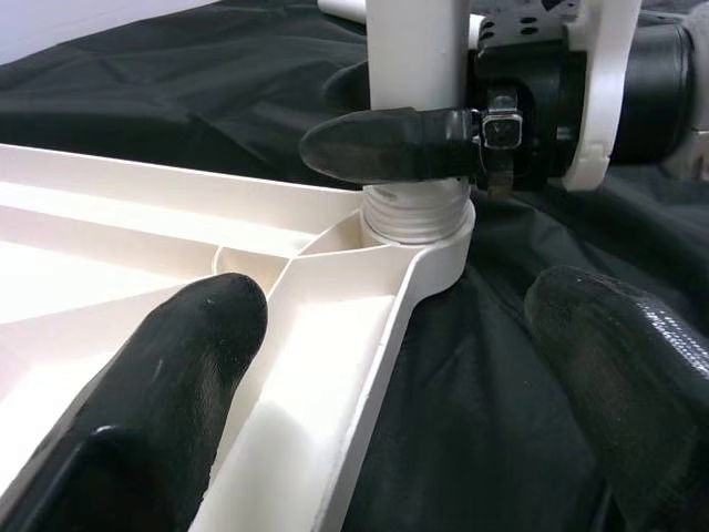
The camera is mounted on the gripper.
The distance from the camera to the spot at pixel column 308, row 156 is 172 millimeters.
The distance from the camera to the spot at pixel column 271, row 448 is 152 millimeters.
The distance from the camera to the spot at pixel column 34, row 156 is 246 millimeters.
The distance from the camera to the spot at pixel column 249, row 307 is 93 millimeters.
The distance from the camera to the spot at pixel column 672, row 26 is 139 millimeters.
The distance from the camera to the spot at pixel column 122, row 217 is 232 millimeters.
